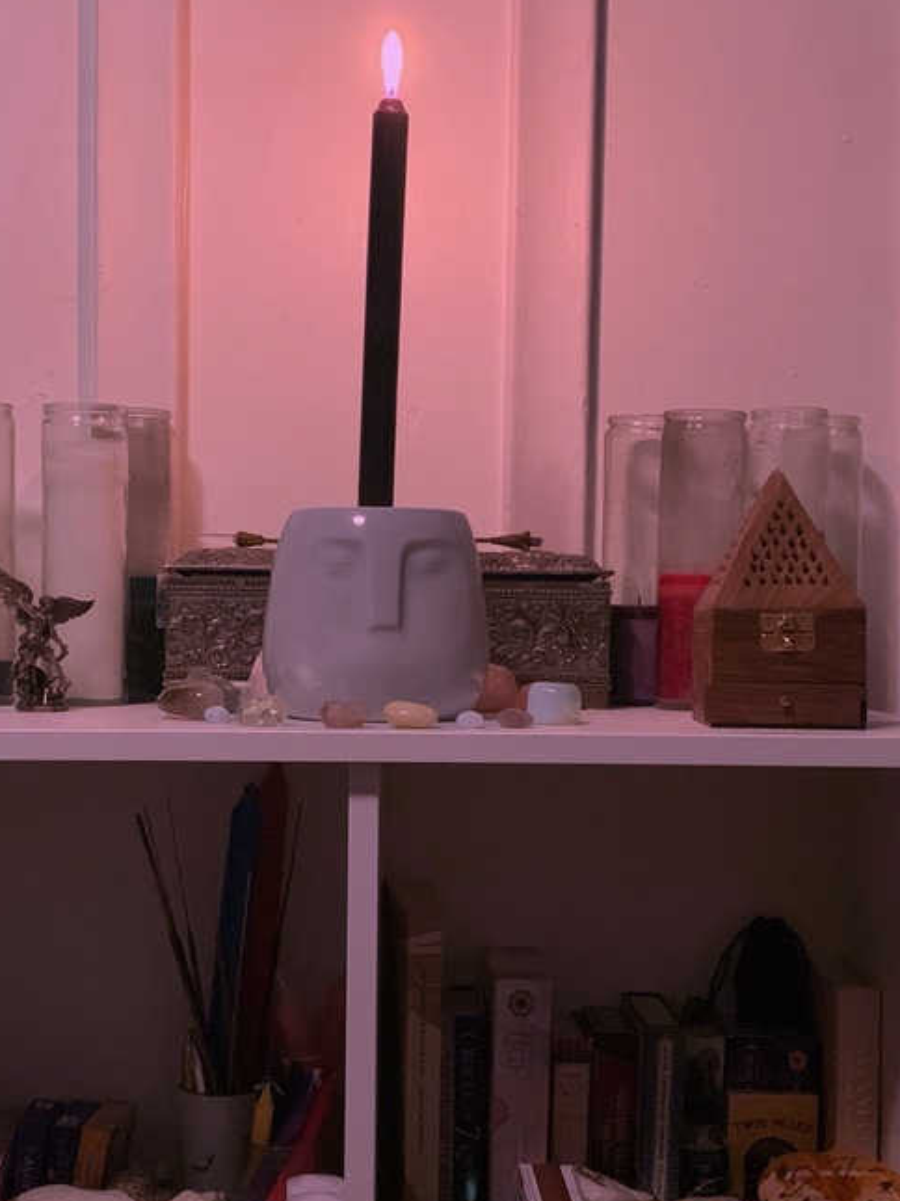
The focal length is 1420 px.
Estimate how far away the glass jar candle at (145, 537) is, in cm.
100.6
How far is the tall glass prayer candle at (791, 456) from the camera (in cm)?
100.2
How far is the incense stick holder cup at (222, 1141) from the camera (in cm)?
94.8
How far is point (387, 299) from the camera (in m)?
0.810
